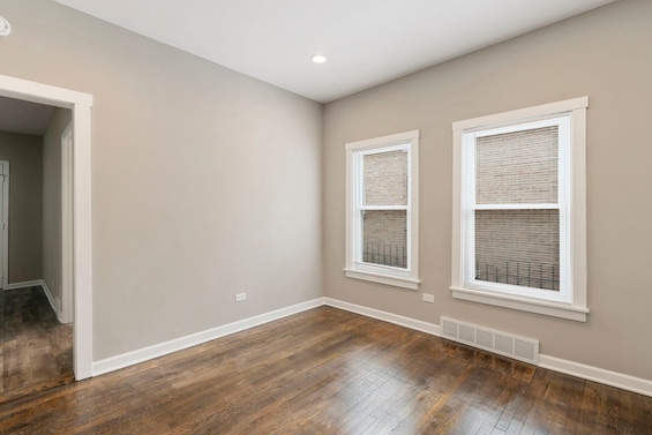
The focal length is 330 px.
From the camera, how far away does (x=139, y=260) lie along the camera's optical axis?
117 inches

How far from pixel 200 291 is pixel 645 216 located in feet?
12.9

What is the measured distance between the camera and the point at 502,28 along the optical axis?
2905 mm

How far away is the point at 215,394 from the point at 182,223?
1.64 meters

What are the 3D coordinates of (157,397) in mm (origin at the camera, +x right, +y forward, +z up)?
(-1247, 2399, -1331)

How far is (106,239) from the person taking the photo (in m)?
2.79

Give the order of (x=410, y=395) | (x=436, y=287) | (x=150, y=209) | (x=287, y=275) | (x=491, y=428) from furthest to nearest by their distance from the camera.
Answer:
(x=287, y=275), (x=436, y=287), (x=150, y=209), (x=410, y=395), (x=491, y=428)

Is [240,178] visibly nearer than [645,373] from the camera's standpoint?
No

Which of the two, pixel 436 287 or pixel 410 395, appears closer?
pixel 410 395

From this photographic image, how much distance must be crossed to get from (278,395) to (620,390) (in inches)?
102

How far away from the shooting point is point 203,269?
136 inches

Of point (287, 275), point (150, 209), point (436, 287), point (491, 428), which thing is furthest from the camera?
point (287, 275)

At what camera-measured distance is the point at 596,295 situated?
105 inches

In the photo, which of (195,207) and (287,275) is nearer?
(195,207)

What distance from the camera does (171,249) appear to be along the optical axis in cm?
319

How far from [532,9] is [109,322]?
439 cm

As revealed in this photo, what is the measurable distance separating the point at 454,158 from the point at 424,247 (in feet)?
3.36

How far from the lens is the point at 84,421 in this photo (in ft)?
6.88

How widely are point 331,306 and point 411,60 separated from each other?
10.9 ft

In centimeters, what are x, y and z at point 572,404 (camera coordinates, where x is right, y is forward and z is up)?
(174, 232, -132)

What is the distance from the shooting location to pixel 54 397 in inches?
93.2

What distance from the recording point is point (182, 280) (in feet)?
10.8

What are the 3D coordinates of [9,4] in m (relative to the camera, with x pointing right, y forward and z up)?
(-2.28, 2.33, 1.54)
